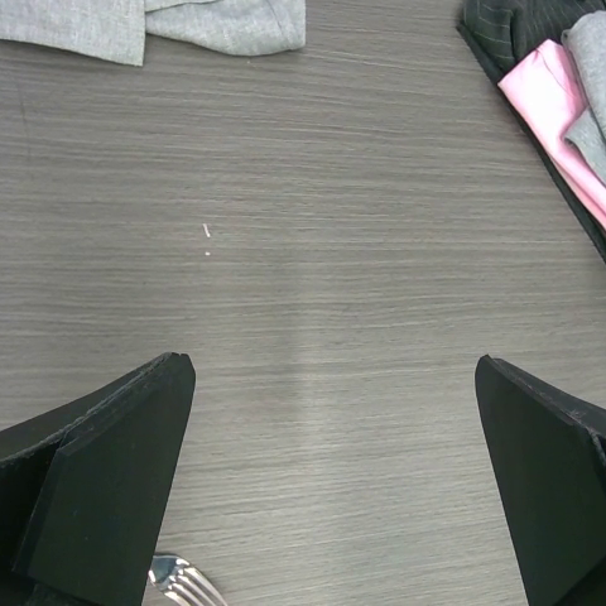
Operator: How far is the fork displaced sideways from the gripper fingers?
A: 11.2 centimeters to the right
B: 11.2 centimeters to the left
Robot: B
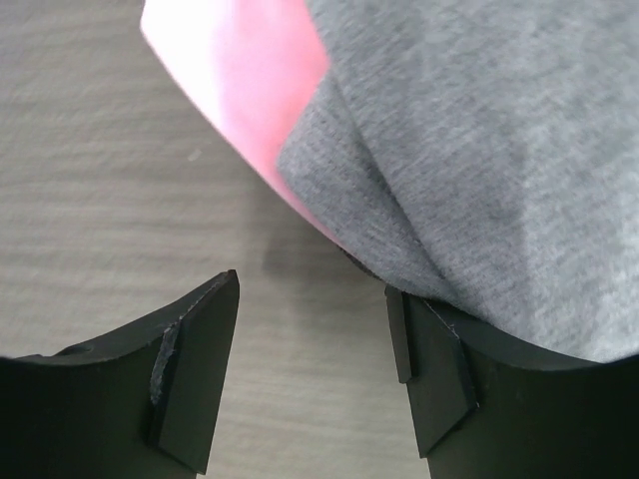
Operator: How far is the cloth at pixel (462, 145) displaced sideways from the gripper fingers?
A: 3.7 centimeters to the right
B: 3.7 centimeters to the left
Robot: A
